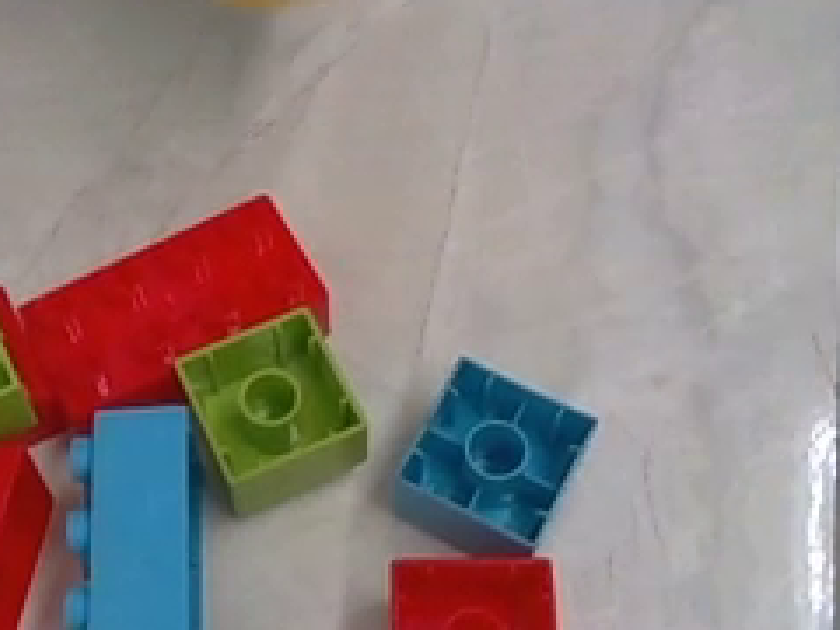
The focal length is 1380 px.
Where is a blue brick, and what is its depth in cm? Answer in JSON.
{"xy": [138, 533], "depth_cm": 26.7}
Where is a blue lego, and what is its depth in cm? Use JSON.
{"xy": [488, 470], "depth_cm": 29.2}
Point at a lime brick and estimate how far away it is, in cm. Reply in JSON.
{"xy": [278, 411], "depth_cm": 30.0}
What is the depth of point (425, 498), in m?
0.280
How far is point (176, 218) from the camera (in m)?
0.340
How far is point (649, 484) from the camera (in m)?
0.299
